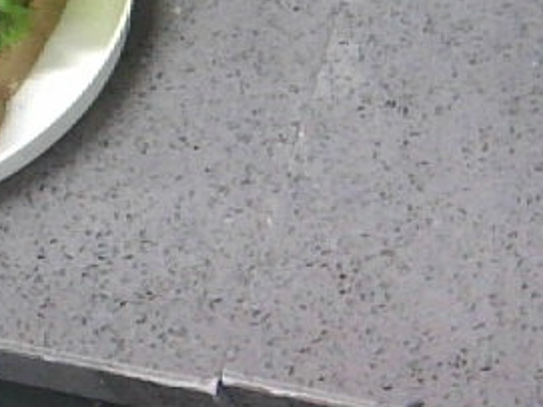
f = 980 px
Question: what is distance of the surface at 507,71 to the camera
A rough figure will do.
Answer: 14 inches.

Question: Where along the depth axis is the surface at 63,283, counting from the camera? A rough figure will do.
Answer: 13 inches.

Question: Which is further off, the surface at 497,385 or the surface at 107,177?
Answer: The surface at 107,177.

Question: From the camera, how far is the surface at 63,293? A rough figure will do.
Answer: 13 inches.

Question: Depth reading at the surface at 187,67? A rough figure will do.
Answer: 15 inches.

